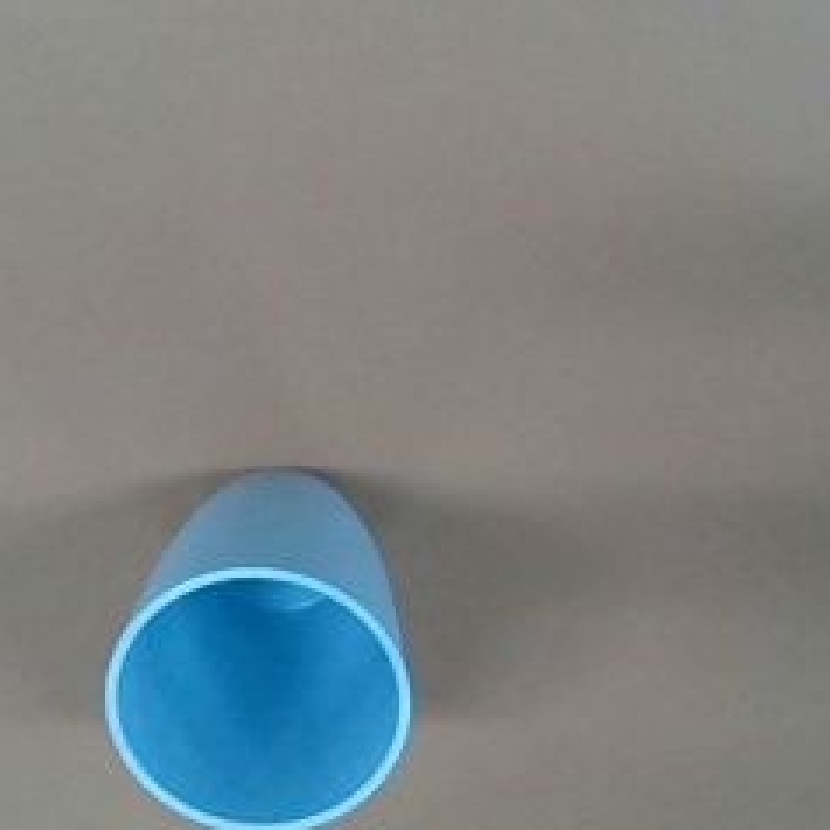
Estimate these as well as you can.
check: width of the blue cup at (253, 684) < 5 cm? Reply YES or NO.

NO

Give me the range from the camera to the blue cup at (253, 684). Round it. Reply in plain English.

From the lens, the blue cup at (253, 684) is about 41 cm away.

